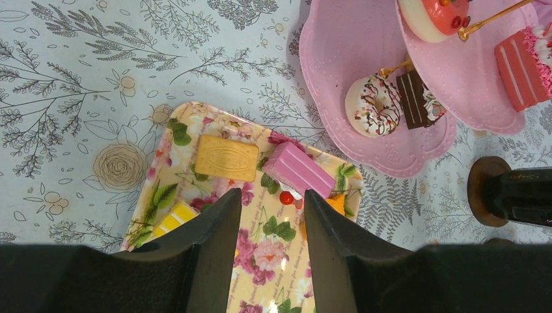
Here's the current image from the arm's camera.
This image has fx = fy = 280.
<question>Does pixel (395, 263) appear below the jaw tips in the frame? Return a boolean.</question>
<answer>true</answer>
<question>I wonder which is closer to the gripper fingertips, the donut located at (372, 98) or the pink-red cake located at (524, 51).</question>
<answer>donut</answer>
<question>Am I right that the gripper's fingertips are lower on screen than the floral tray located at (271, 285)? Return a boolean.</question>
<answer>false</answer>
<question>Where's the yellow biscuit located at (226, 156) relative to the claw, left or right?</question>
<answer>left</answer>
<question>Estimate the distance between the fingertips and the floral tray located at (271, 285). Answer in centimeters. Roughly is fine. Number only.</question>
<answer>16</answer>
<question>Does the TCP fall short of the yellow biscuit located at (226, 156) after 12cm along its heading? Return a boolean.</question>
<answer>false</answer>
